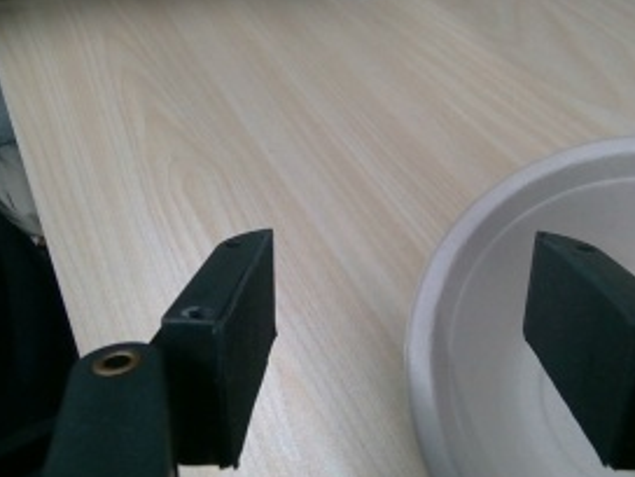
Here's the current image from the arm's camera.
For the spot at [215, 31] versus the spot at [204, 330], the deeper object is the spot at [215, 31].
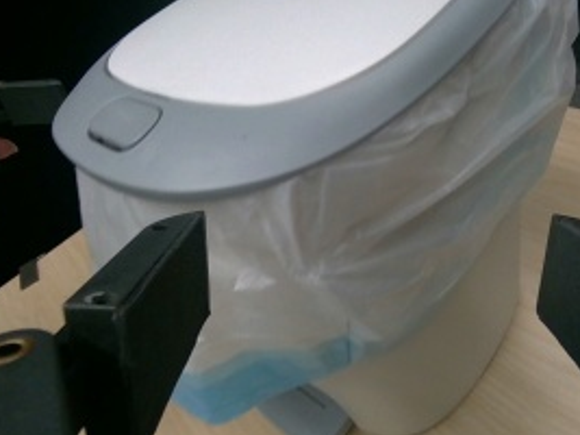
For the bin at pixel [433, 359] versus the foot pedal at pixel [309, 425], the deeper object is the foot pedal.
